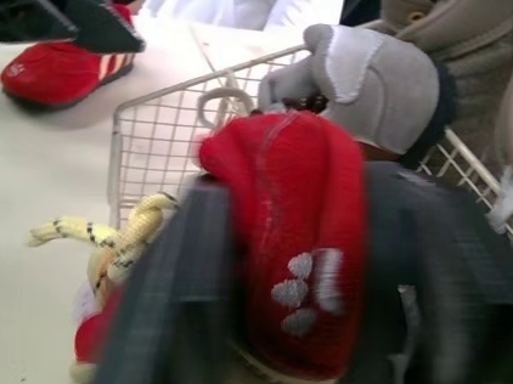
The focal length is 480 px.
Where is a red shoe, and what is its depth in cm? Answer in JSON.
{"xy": [52, 77], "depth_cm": 42.4}
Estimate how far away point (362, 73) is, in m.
0.190
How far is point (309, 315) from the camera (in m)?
0.081
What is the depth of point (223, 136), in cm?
10.0
